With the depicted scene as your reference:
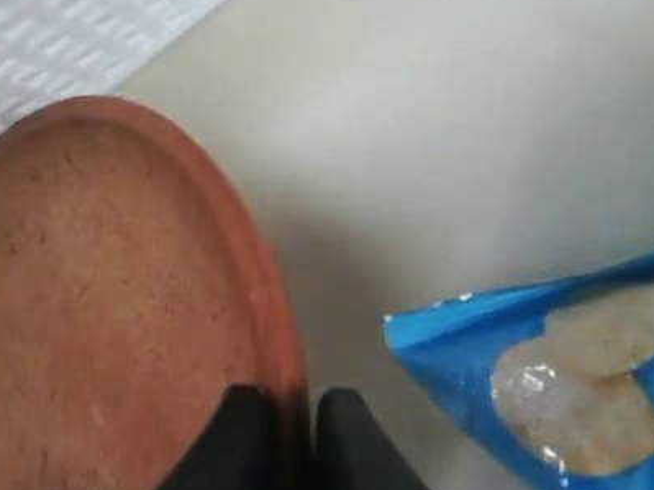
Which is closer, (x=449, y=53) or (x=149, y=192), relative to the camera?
(x=149, y=192)

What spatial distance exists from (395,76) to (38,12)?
0.081 m

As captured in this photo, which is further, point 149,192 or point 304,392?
point 149,192

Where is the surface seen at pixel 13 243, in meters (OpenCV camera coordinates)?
(-0.067, 0.000, 0.170)

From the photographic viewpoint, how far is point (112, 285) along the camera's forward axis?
15.4cm

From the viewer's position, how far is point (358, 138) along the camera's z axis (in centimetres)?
19.1

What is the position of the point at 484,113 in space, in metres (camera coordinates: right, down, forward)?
(0.035, -0.030, 0.186)

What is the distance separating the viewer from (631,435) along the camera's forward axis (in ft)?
0.451

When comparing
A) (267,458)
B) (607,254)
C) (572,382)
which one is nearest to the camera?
(267,458)

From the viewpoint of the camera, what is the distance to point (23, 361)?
16.4cm

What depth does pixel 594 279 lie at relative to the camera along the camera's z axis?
0.150 metres

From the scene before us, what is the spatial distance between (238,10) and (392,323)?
0.299 feet

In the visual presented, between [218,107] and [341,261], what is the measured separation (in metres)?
0.048

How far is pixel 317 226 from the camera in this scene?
0.193 metres

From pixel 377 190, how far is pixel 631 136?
0.056 meters

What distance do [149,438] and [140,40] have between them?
9.4cm

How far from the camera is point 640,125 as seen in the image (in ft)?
0.594

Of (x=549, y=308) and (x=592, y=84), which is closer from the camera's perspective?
(x=549, y=308)

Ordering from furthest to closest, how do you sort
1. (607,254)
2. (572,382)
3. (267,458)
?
1. (607,254)
2. (572,382)
3. (267,458)

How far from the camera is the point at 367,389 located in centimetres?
19.1

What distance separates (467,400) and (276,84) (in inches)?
3.54

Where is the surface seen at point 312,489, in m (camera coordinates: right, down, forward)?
(-0.002, 0.030, 0.099)

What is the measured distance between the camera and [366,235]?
0.191m
